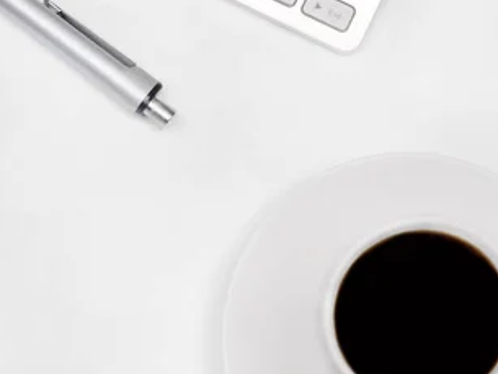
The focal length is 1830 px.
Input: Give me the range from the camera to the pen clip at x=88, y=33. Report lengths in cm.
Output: 61.4
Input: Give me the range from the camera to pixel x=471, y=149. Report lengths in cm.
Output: 61.4
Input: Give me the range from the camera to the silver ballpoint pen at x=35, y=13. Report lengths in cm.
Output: 61.2
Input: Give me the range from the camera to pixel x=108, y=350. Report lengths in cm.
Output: 61.6
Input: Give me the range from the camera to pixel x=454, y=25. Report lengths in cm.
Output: 61.9
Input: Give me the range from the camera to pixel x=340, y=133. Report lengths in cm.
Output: 61.5
